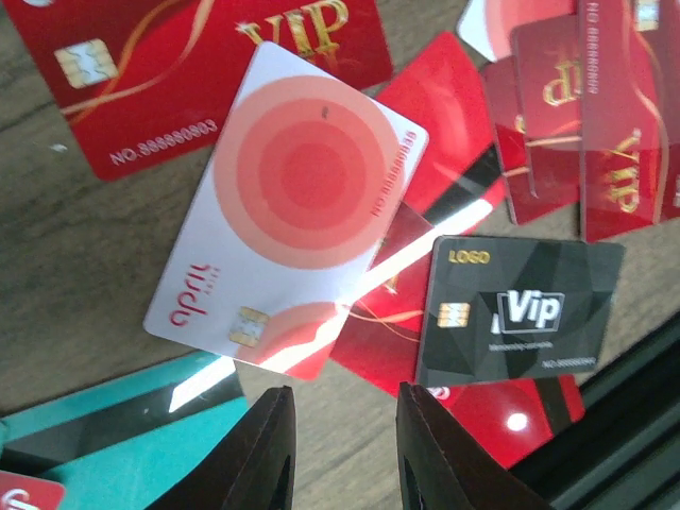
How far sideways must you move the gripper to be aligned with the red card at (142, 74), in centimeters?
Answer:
left 5.0 cm
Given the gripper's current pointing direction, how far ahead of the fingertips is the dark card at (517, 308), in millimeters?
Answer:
57 mm
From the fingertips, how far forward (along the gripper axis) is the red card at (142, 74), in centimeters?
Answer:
4.0 cm
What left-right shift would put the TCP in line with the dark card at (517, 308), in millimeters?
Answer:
right 62 mm
